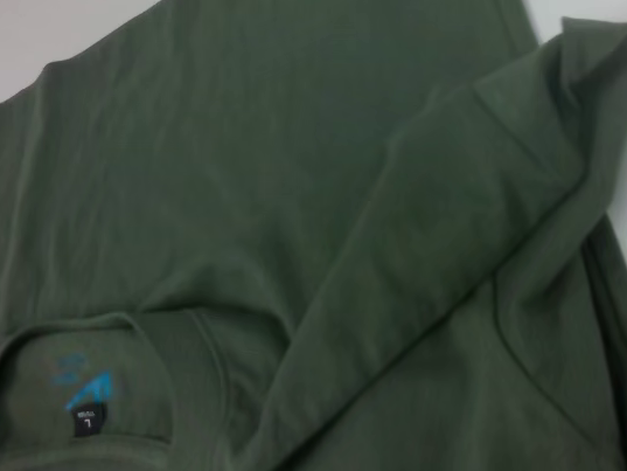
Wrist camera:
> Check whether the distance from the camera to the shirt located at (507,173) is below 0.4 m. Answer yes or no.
Yes.
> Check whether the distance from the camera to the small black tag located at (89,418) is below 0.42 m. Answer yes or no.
Yes.
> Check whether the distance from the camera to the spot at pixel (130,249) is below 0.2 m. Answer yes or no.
No.
